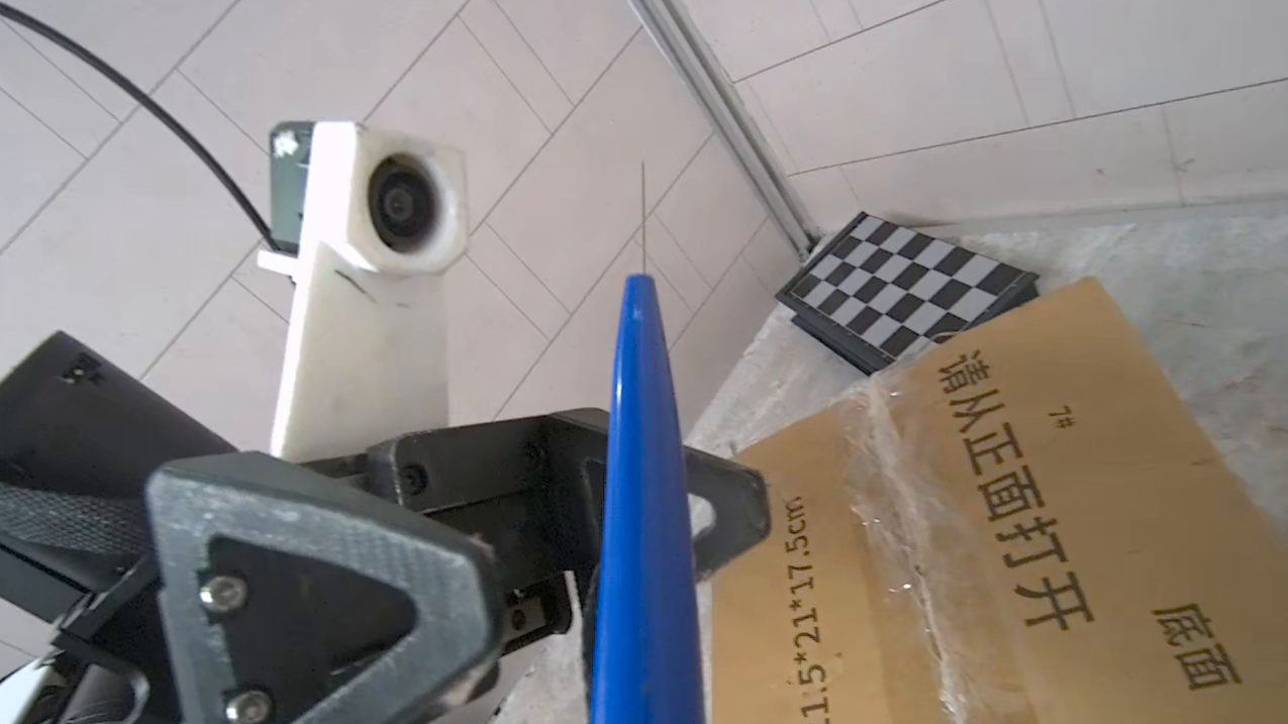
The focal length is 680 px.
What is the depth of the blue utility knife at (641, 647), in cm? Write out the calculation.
Physical span ~ 1.3 cm
Opposite edges: (595, 647), (699, 647)
Apparent span = 699 - 595 = 104 px
Distance = focal length * physical span / apparent span = 680 * 1.3 / 104 = 8.5 cm
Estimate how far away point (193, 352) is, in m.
0.60
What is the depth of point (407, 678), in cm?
11.1
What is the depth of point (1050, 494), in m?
0.26
